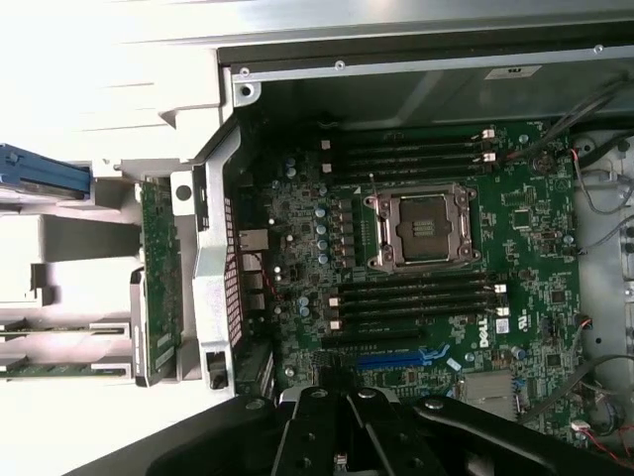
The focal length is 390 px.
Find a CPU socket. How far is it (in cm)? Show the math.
Pixel: (423, 225)
Opposite edges: (378, 232), (470, 224)
Apparent span = √((470 - 378)² + (232 - 224)²) = 92 px
Actual span ≈ 8.4 cm
Depth = focal length · actual span / apparent span = 390 · 8.4 / 92 = 35.6 cm
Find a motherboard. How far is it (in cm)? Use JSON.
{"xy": [410, 253], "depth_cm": 35.2}
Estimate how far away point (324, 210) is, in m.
0.35
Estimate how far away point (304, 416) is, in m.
0.09
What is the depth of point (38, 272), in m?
0.35
